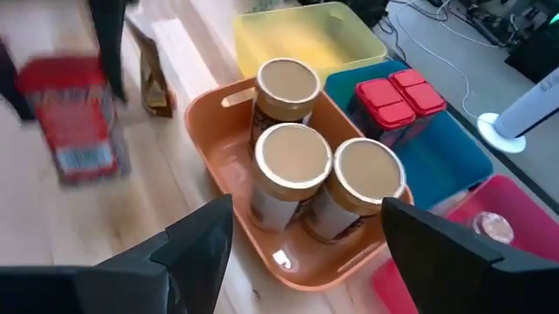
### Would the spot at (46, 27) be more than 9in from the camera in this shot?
yes

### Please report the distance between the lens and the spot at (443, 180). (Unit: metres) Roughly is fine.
0.36

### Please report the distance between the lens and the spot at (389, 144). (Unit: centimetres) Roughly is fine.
34

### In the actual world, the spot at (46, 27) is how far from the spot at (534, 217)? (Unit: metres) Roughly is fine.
0.66

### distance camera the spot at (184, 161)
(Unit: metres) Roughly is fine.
0.32

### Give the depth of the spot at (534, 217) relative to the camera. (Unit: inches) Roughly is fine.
12

